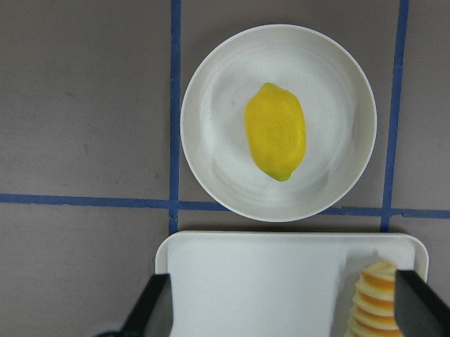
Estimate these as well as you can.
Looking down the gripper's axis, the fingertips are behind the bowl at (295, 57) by 9.2 in.
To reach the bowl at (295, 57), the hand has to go right.
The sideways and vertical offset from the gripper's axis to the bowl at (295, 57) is 1.2 in to the right and 5.0 in up.
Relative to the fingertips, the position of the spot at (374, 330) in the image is lower.
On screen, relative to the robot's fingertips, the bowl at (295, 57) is higher.
